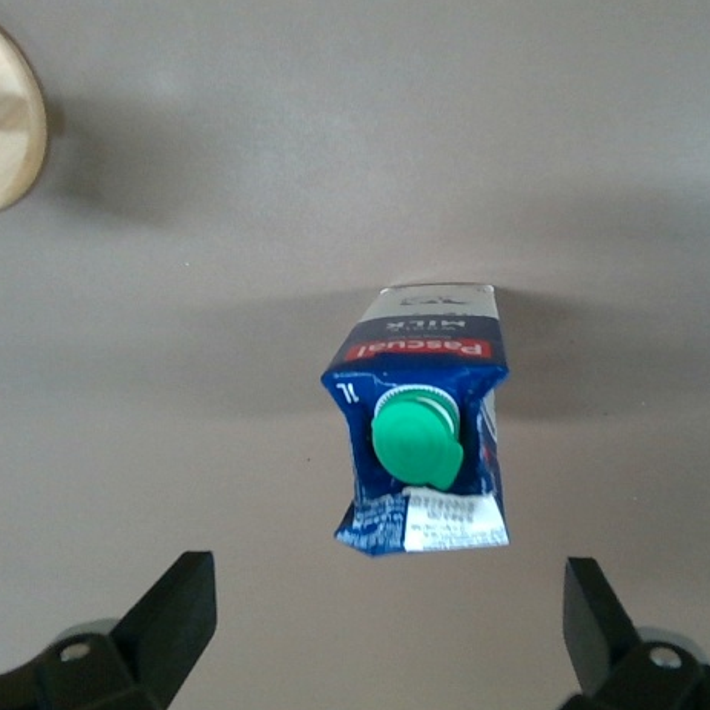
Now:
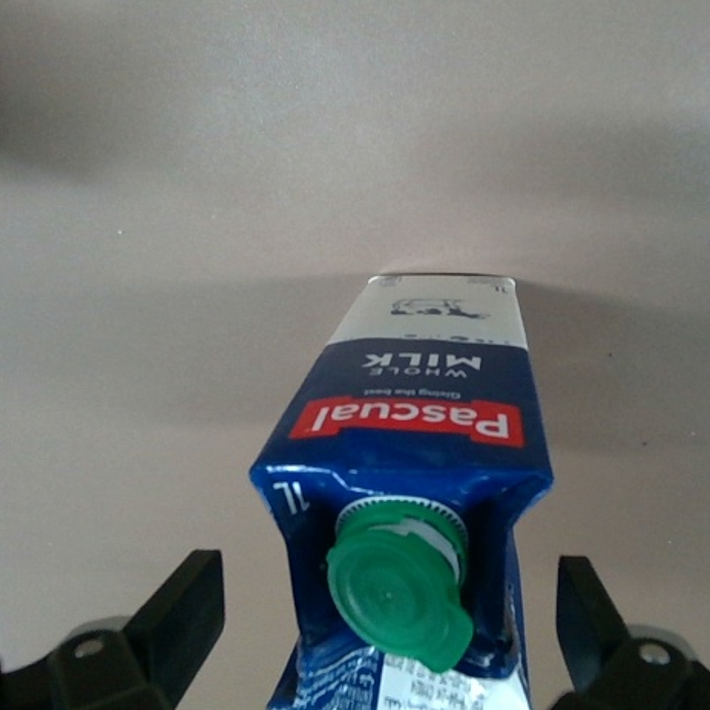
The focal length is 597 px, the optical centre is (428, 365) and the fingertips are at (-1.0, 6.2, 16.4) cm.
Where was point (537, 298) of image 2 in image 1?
[511, 300]
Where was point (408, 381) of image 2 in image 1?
[416, 332]
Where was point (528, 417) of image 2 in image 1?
[494, 345]
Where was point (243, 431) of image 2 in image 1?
[284, 420]
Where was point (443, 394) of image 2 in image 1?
[440, 336]
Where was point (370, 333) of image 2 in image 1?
[387, 314]
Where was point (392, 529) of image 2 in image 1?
[411, 401]
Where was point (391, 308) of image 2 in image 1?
[401, 302]
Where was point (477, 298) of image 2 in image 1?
[463, 294]
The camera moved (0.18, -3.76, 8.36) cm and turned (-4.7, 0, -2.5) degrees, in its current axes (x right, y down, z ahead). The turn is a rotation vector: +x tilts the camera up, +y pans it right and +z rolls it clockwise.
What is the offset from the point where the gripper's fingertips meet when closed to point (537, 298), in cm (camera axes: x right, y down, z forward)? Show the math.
Same point in image 1: (511, 300)
Lens distortion: small
Corrected for the turn = (511, 300) rotated by (4.7, 0, 2.5) degrees = (516, 254)
Disparity in y = 254 − 298 = -44 px
Pixels from centre = 254 − 365 = -111 px
Depth = (focal length × move down − pixels from centre × move ahead) / disparity = (597 × (-3.76) − (-111) × 8.36) / (-44) = (-2244.72 − (-927.96)) / (-44) = -1316.76 / (-44) = 29.9 cm
Right of the camera = (x − centre x) × depth / focal length = (537 − 428) × 29.9 / 597 = 5.5 cm
Down from the camera = (y − centre y) × depth / focal length = (298 − 365) × 29.9 / 597 = -3.4 cm
Offset = (right, down, depth) − fingertips = (5.5, -3.4, 29.9) − (-1.0, 6.2, 16.4) = (6.5, -9.6, 13.5) cm
Is that point where the fingertips would close? no
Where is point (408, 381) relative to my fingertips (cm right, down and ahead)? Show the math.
Same point in image 1: (416, 332)
Lens distortion: small
Corrected for the turn = (416, 332) rotated by (4.7, 0, 2.5) degrees = (418, 282)
Disparity in y = 282 − 381 = -99 px
Pixels from centre = 282 − 365 = -83 px
Depth = (focal length × move down − pixels from centre × move ahead) / disparity = (597 × (-3.76) − (-83) × 8.36) / (-99) = (-2244.72 − (-693.88)) / (-99) = -1550.84 / (-99) = 15.7 cm
Right of the camera = (x − centre x) × depth / focal length = (408 − 428) × 15.7 / 597 = -0.5 cm
Down from the camera = (y − centre y) × depth / focal length = (381 − 365) × 15.7 / 597 = 0.4 cm
Offset = (right, down, depth) − fingertips = (-0.5, 0.4, 15.7) − (-1.0, 6.2, 16.4) = (0.5, -5.8, -0.7) cm
Is that point where the fingertips would close? no
